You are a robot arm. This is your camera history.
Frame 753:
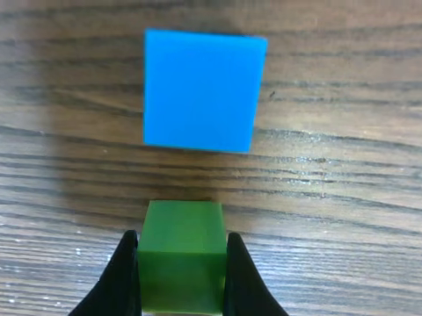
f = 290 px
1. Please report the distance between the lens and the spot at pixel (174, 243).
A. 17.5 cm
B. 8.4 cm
B
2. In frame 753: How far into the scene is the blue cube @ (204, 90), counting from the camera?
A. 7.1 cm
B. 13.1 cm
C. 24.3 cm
A
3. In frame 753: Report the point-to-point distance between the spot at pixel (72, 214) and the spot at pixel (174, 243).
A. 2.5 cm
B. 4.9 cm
B
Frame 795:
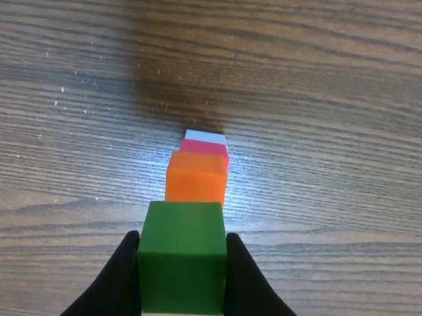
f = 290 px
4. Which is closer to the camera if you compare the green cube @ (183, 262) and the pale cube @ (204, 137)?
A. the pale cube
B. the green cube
B
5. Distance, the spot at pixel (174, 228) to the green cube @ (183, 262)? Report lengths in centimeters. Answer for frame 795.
1.2 cm
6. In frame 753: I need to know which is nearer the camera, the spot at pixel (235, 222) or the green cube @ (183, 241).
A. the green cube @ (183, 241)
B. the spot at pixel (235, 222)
A
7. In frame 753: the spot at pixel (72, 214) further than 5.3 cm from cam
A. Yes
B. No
A
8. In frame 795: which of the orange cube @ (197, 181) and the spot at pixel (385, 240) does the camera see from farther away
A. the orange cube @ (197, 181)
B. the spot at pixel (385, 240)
B
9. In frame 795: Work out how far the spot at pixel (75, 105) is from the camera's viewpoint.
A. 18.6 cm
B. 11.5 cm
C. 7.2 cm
A
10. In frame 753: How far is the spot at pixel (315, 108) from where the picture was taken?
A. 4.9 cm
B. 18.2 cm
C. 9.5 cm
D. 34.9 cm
C
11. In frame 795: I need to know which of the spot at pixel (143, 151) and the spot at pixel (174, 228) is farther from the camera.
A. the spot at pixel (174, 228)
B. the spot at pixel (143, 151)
B
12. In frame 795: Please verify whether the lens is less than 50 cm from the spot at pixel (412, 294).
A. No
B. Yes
B
